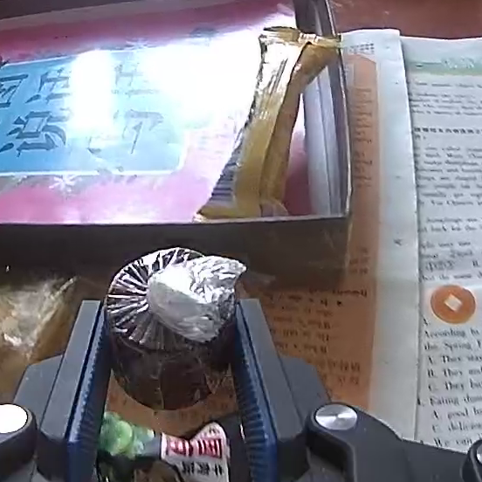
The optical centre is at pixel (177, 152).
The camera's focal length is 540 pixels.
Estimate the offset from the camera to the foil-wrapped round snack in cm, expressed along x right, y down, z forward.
(0.0, 2.4, 9.8)

